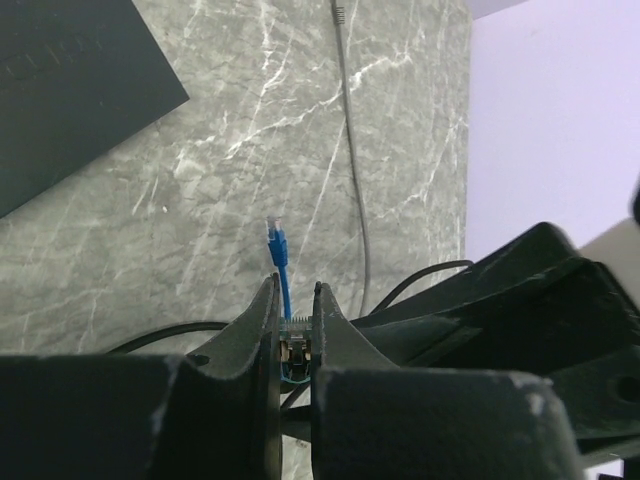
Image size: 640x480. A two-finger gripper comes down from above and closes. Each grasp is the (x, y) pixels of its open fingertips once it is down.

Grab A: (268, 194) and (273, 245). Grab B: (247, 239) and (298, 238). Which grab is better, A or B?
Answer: B

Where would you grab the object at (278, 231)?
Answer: [[266, 207], [281, 281]]

